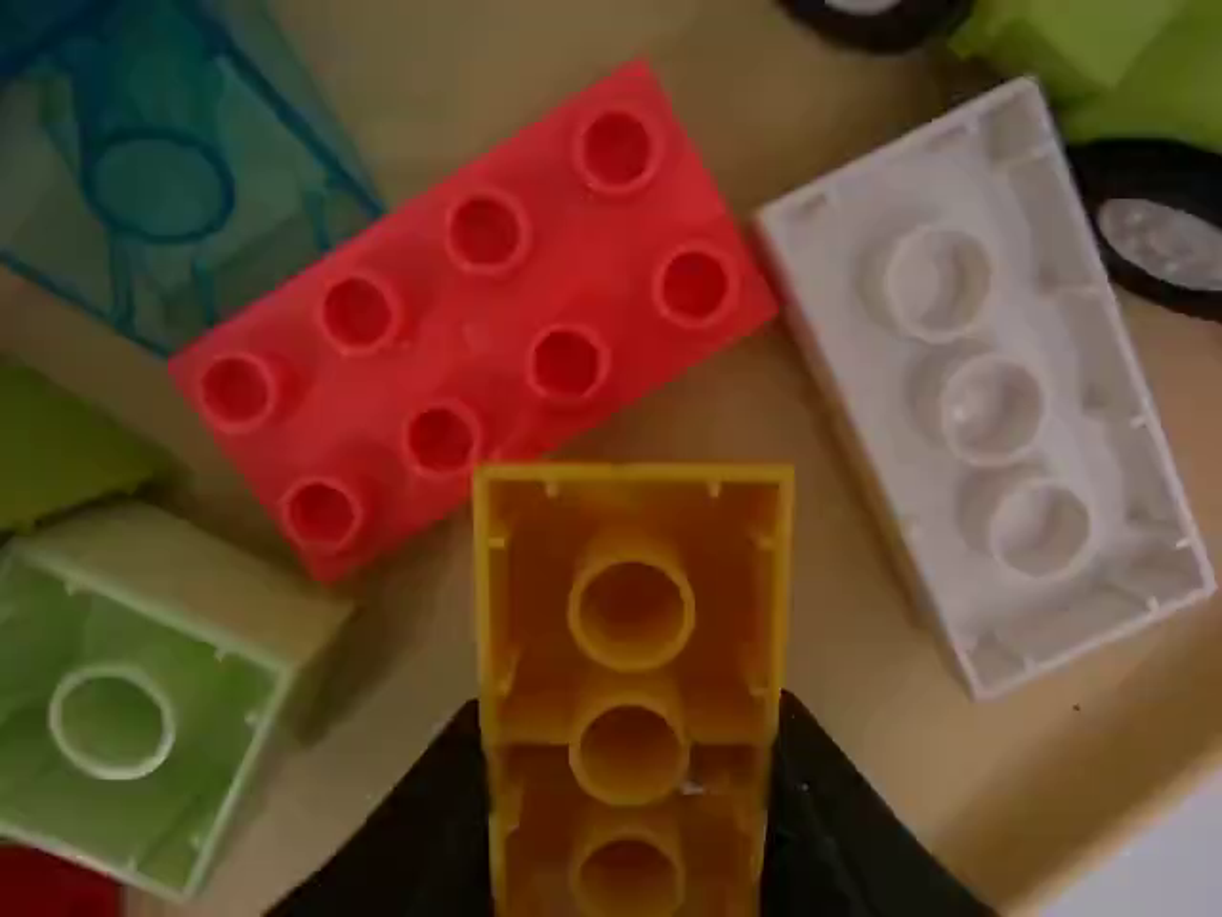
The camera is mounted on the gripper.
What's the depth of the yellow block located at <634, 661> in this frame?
0.079 metres, roughly.
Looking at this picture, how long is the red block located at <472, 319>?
Best guess, 0.062 metres.
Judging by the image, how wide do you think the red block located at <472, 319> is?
Around 0.031 metres across.
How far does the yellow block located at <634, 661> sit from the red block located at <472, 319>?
Roughly 0.041 metres in a straight line.
